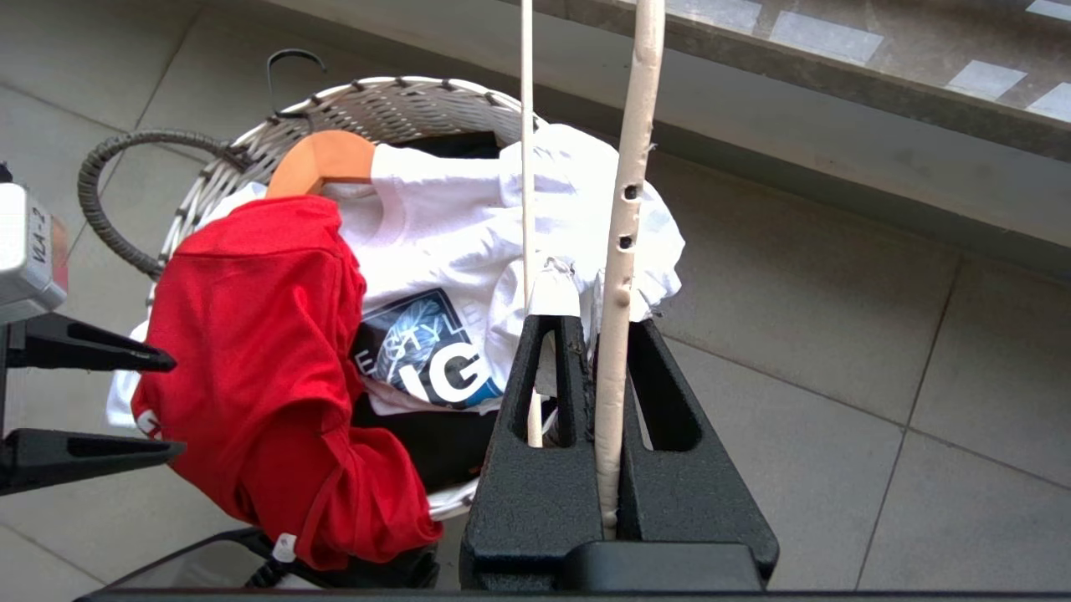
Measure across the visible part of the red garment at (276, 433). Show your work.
Actual span ≈ 25.3 cm
Edge pixels: (211, 224), (318, 568)
Span in pixels = √((318 − 211)² + (568 − 224)²) = 360 px
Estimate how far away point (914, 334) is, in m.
0.66
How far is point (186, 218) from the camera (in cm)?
45.4
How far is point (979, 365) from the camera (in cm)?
64.1
